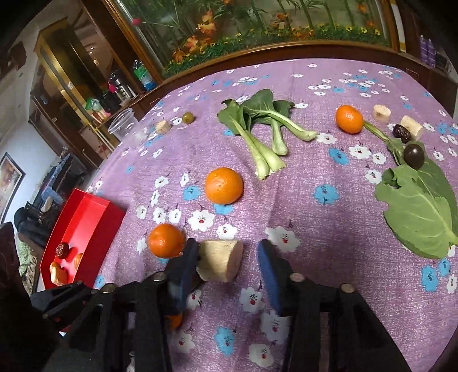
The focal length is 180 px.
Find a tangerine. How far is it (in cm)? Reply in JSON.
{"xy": [224, 185], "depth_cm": 15.3}
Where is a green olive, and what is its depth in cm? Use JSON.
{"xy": [188, 117], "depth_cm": 31.1}
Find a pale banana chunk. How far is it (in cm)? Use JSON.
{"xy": [220, 259], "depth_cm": 11.3}
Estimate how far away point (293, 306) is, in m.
0.06
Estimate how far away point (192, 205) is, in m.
0.19
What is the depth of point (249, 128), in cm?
22.3
